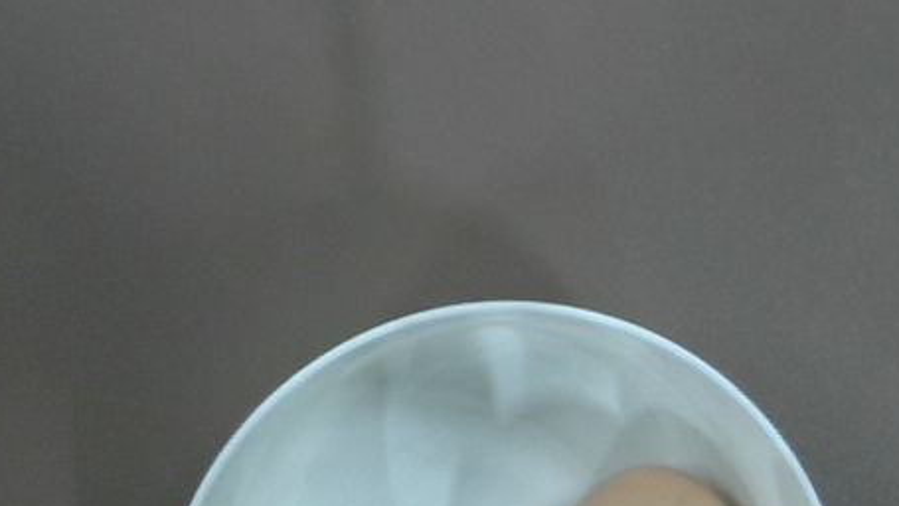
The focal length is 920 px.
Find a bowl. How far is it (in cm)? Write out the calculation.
Position in the image: (421, 461)
Edge pixels: (222, 448), (789, 448)
Size in the image = 789 - 222 = 567 px
Physical size ≈ 11.3 cm
Depth = focal length * physical size / size in the image = 920 * 11.3 / 567 = 18.3 cm
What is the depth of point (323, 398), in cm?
19.4
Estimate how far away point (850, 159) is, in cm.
21.3
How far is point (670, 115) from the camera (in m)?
0.212
